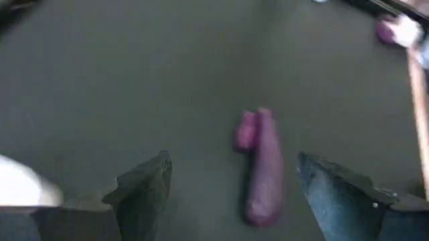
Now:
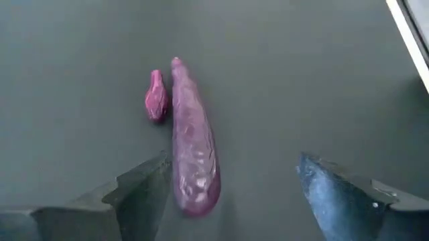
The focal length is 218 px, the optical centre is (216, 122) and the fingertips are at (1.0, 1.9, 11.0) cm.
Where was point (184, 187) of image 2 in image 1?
[254, 204]
